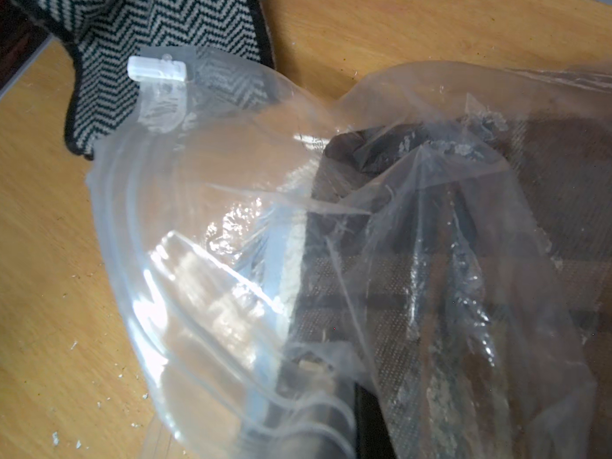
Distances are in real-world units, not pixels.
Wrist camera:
The estimated distance from point x=4, y=113 to point x=7, y=218 is 14 centimeters.
From the camera's viewpoint, the farther of point x=119, y=81 and point x=4, y=113 is point x=4, y=113.
Measured from the camera, point x=134, y=419 is 30 centimeters away.
As the crow flies, point x=134, y=419 to point x=365, y=42 is 43 centimeters.
